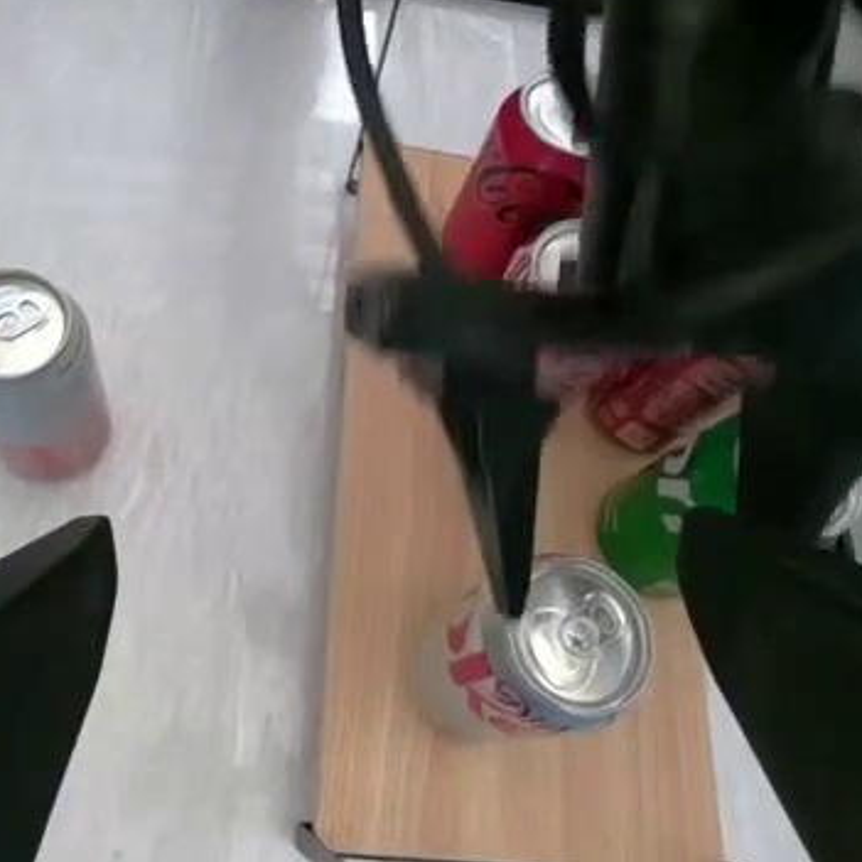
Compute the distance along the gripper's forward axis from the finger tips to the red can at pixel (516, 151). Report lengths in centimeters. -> The fingertips would draw level with the red can at pixel (516, 151) after a forward move of 30.5 centimeters.
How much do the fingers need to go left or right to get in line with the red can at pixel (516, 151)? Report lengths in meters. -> The horizontal offset in the image from the tool tip to the red can at pixel (516, 151) is 0.082 meters right.
